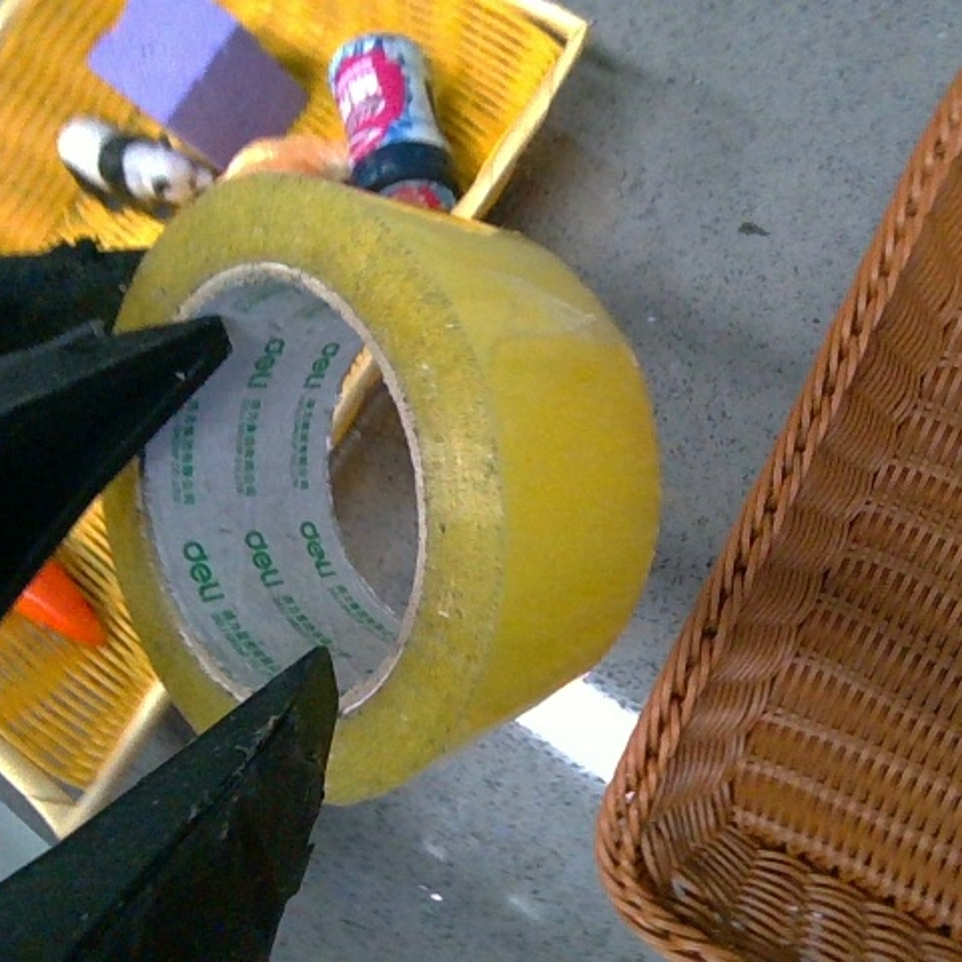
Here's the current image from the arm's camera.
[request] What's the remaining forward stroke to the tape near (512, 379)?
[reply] About 4cm.
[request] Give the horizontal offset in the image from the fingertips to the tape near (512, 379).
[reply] Maybe 2cm left.
